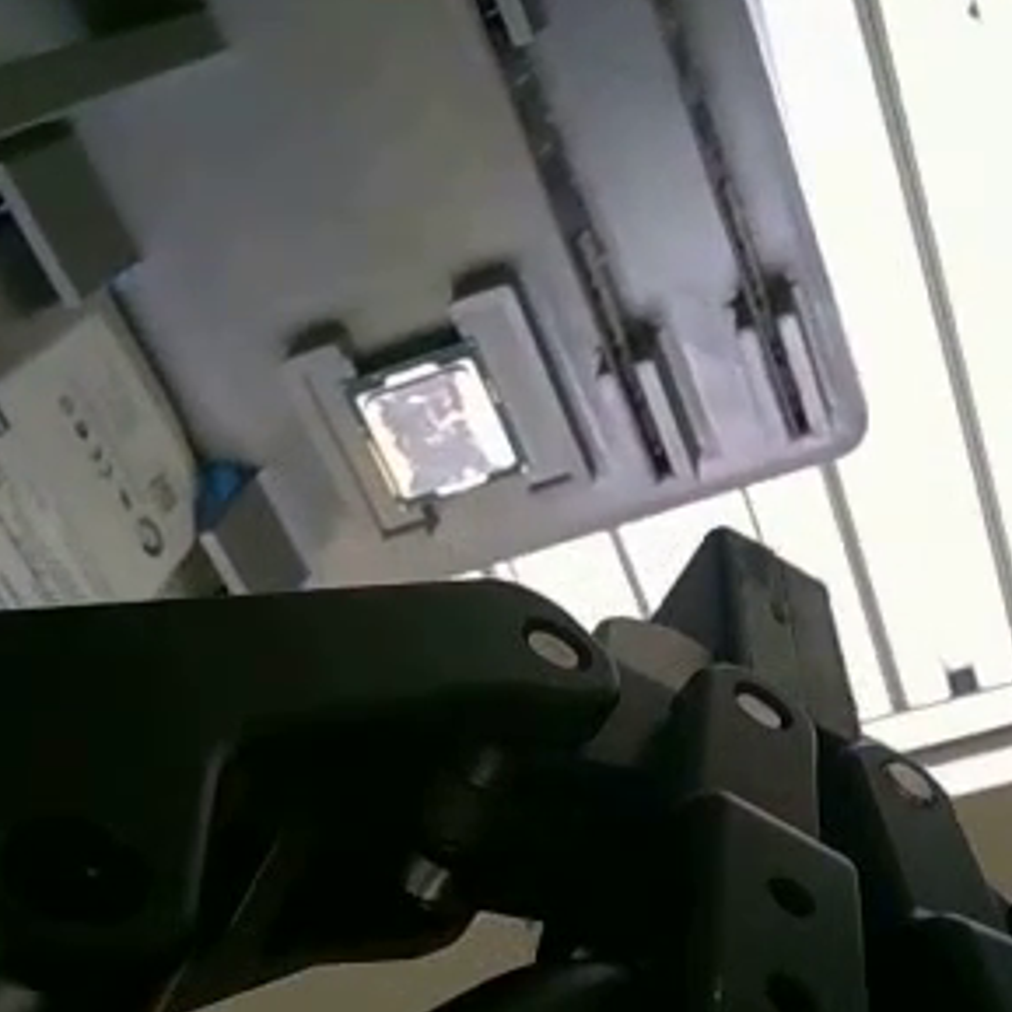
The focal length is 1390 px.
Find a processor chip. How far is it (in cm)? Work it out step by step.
Location: (435, 425)
Edges: (410, 364), (461, 491)
Apparent size = √((461 − 410)² + (491 − 364)²) = 137 px
Real size ≈ 3.5 cm
Distance = focal length × real size ÷ apparent size = 1390 × 3.5 ÷ 137 = 35.5 cm
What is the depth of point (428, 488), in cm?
36.3
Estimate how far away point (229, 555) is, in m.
0.350
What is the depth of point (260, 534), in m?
0.367
